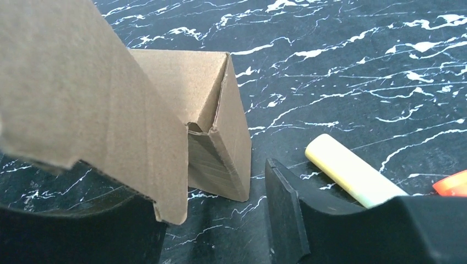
Relative to the paper box at (67, 82), is the orange-capped marker at (451, 186) farther from or closer to the camera? -> farther
Are the fingers to the right of the paper box at (67, 82)? Answer yes or no. -> yes
in the image, relative to the paper box at (67, 82), is the orange-capped marker at (451, 186) left or right? -> right
